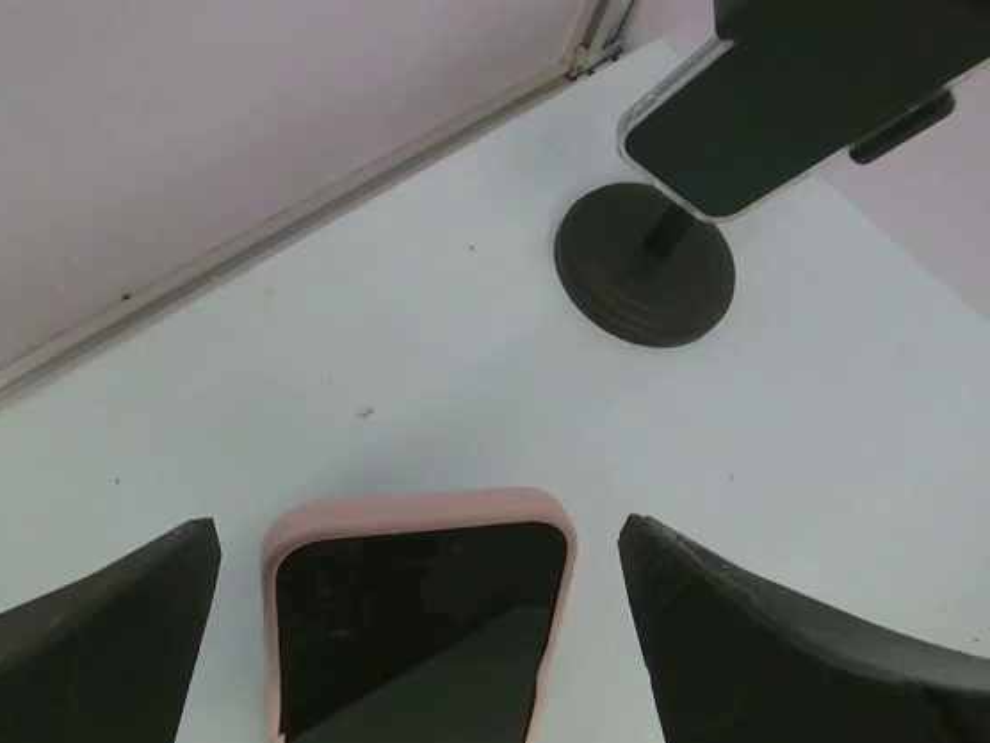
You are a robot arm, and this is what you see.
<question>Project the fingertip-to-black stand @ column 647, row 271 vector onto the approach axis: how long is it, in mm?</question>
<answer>252 millimeters.</answer>
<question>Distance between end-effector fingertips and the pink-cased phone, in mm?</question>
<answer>21 millimeters.</answer>
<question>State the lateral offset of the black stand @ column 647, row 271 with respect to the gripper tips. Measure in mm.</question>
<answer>Right 133 millimeters.</answer>
